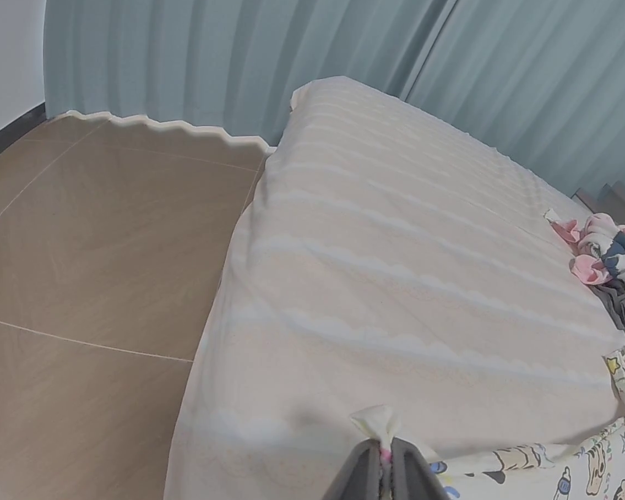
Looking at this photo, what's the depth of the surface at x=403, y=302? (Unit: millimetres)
It's roughly 225 millimetres from the lens.
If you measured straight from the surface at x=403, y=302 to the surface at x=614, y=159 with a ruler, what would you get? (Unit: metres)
The distance is about 2.044 metres.
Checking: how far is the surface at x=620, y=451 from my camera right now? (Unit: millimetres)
Close to 115 millimetres.
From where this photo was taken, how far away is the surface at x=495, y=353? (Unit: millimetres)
203 millimetres or so.
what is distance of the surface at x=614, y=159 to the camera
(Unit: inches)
The camera is 43.9 inches from the surface at x=614, y=159.
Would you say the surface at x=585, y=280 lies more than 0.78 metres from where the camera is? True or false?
false
